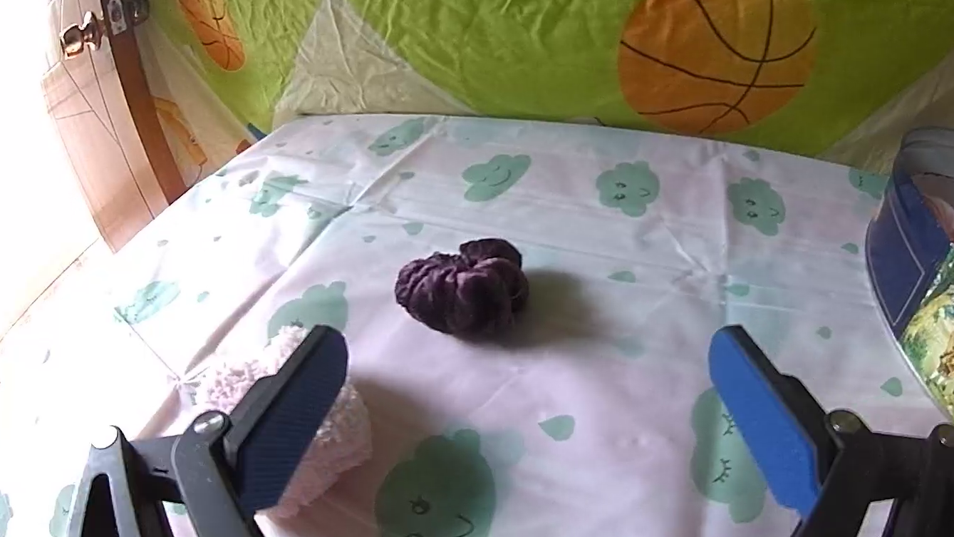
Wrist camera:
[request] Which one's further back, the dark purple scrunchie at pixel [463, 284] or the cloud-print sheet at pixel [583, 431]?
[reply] dark purple scrunchie
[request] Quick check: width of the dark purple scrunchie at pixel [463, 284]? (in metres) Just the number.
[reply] 0.064
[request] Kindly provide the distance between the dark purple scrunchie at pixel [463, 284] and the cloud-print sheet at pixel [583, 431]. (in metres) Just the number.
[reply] 0.079
